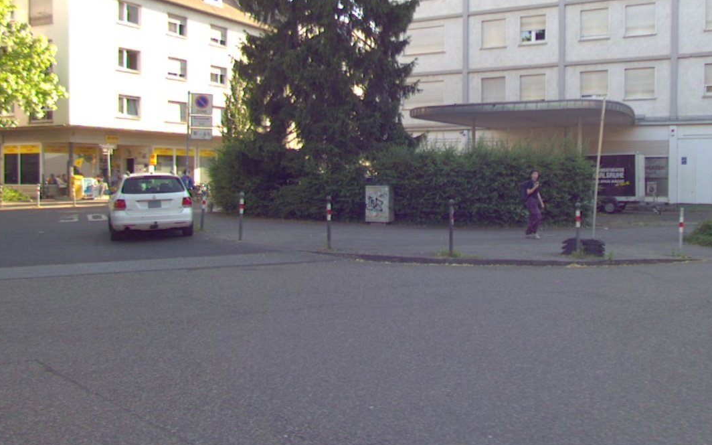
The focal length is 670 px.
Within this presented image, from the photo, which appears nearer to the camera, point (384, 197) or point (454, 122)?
point (384, 197)

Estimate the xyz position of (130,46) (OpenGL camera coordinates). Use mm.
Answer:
(-13665, 10513, -41952)

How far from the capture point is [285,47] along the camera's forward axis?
20.8 m

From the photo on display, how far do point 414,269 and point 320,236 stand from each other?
480 cm

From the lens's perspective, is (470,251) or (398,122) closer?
(470,251)

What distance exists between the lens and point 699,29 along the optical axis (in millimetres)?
28070

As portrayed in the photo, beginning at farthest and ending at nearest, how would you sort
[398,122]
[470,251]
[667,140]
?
[667,140] > [398,122] > [470,251]

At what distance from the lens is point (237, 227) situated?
1752 centimetres

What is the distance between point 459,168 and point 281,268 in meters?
8.82

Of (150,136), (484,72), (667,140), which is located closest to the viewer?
(667,140)

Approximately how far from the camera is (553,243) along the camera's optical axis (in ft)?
47.4

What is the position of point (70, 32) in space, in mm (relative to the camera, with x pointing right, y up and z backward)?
(-15876, 10403, -38680)

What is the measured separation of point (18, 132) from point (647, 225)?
36.3 meters

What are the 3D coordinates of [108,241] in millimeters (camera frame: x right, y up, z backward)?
(-5038, -359, -14365)

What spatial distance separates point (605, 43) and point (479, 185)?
639 inches

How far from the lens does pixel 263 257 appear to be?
12.4 metres

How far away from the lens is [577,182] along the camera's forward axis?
19.2 meters

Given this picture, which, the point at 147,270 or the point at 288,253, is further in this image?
the point at 288,253

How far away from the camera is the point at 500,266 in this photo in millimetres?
11183

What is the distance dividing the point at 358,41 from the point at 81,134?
81.0ft

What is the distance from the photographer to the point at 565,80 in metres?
31.6

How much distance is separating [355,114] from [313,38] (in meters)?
2.64

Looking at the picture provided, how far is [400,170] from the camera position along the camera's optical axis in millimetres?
19195
